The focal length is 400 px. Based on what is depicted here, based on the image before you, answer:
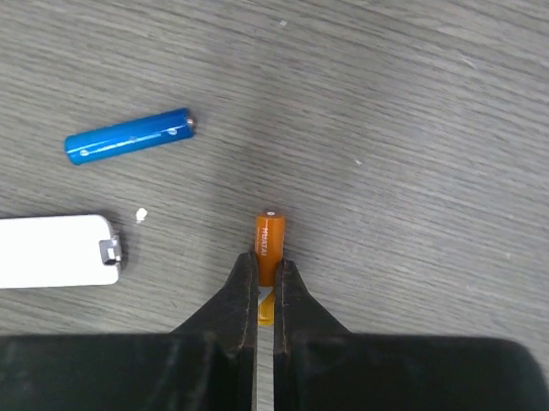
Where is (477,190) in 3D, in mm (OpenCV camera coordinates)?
(74, -5, 144)

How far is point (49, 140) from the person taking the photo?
0.460ft

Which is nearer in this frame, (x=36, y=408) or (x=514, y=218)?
(x=36, y=408)

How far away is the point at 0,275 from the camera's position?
0.148m

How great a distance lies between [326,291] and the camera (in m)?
0.153

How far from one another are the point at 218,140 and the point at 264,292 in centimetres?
5.6

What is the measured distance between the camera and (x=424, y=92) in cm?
13.6

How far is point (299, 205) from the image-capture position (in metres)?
0.145

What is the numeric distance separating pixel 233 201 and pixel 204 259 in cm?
2.5

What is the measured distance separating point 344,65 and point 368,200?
4.8 centimetres

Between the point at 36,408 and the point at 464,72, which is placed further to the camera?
the point at 464,72

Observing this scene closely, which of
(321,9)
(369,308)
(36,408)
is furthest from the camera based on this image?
(369,308)

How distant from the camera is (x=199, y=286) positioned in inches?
6.01

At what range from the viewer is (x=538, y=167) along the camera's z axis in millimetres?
142

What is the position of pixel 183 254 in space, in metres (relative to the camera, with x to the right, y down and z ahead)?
(-0.035, 0.019, 0.150)

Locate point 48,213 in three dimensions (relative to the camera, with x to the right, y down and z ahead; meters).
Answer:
(-0.084, 0.003, 0.146)

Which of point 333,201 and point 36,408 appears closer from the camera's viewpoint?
point 36,408

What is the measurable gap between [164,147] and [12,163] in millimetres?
56

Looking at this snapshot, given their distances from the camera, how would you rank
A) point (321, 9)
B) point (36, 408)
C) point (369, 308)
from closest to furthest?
point (36, 408), point (321, 9), point (369, 308)

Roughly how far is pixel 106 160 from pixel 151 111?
0.024m

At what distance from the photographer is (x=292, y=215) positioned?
0.479ft

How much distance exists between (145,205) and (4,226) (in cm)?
5.2

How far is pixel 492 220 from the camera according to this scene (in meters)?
0.146
